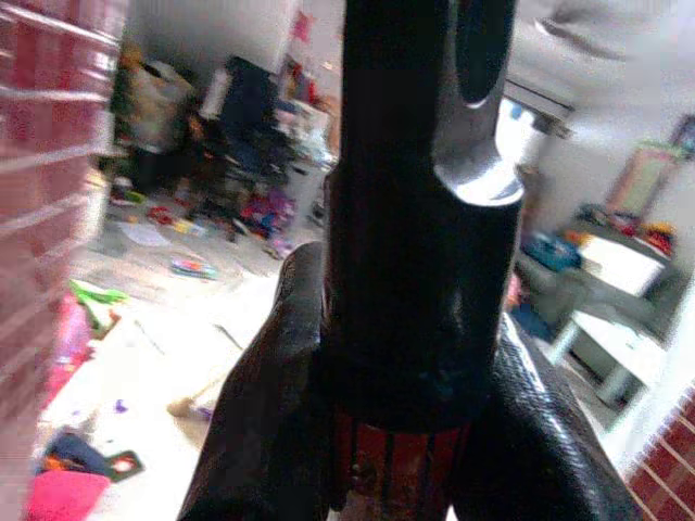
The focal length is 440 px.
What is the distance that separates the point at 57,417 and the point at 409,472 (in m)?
0.882

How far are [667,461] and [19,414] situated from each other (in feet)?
2.872

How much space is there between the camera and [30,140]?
304 mm

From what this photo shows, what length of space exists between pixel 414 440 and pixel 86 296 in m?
1.044

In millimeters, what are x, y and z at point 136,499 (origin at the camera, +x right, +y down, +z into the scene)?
(-486, 551, 1002)

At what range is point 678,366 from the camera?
2.894 feet

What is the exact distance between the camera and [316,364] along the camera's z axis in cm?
6.1

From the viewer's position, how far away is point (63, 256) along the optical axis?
42.8cm

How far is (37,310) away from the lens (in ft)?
1.333

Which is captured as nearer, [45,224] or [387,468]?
[387,468]

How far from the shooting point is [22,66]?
0.896 feet

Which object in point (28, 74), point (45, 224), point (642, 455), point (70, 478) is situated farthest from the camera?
point (70, 478)

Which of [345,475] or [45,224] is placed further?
[45,224]

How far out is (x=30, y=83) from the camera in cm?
28.7

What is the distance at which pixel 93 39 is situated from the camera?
35.1 cm

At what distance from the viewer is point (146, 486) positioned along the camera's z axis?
1.040 meters

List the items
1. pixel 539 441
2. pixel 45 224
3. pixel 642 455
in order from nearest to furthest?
pixel 539 441
pixel 45 224
pixel 642 455

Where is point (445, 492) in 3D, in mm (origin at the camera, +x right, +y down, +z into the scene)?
(14, 34, 64)

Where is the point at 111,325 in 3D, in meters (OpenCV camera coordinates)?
(-0.506, 0.141, 0.936)

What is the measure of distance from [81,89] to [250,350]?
0.386 metres

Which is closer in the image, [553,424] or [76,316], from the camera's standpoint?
[553,424]

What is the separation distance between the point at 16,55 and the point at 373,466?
1.067 ft
